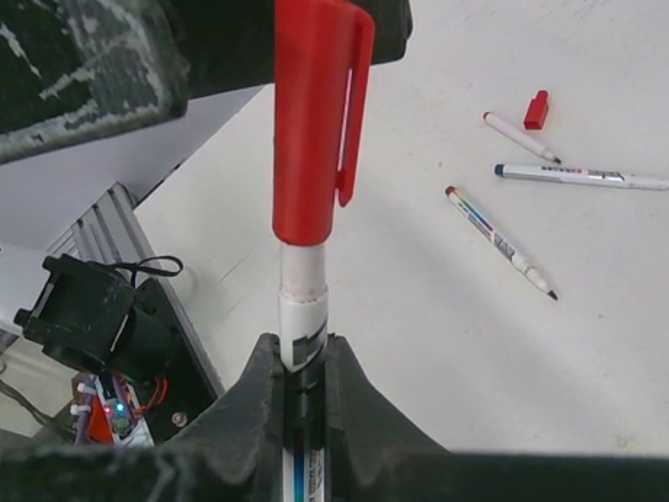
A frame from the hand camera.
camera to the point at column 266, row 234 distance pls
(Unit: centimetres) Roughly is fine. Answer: 56 cm.
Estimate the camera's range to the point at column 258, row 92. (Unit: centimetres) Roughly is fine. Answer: 70 cm.
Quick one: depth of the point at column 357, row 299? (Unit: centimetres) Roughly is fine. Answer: 47 cm.
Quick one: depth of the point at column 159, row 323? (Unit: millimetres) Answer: 523 mm.
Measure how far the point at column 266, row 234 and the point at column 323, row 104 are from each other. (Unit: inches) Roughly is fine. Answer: 19 in.
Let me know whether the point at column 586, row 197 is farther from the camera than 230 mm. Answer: Yes.
